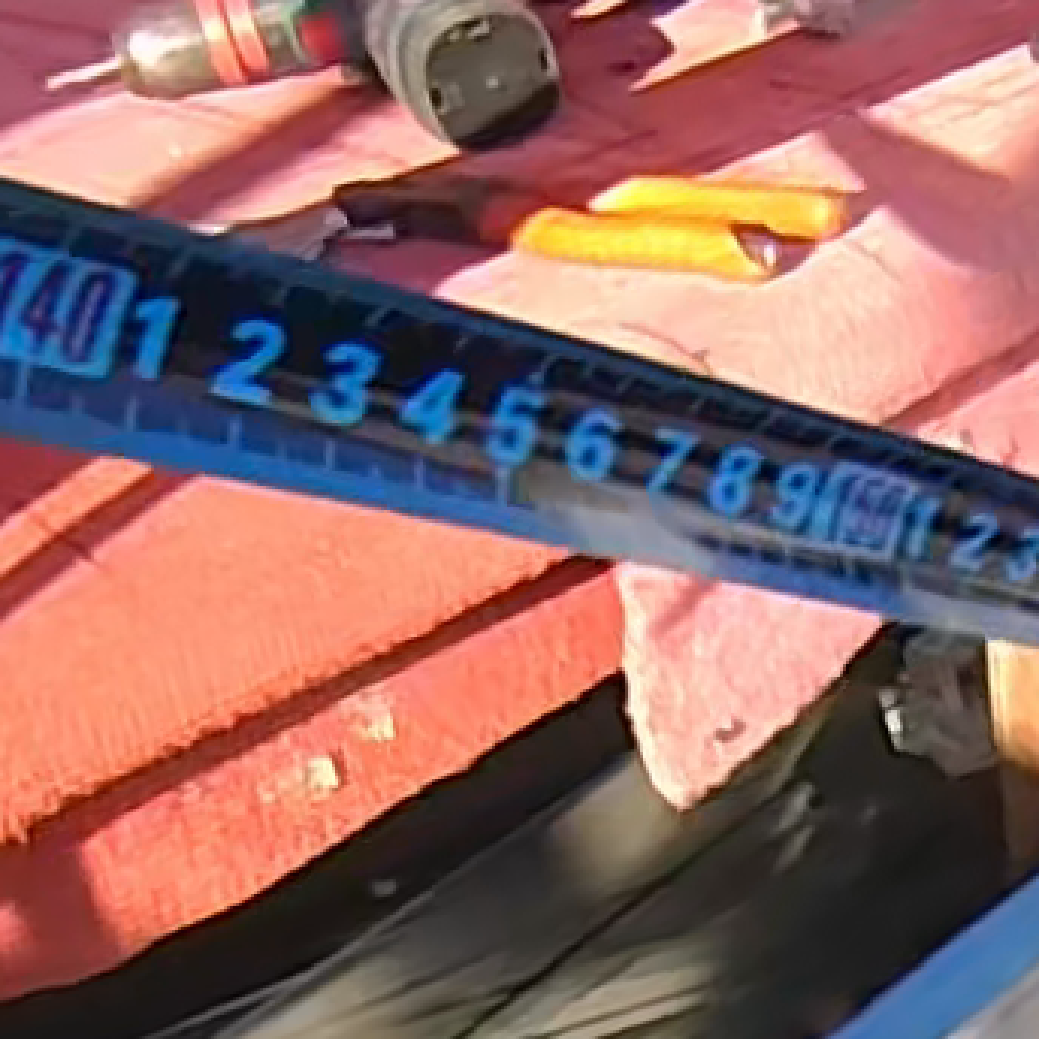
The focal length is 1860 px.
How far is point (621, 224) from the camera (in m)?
0.534
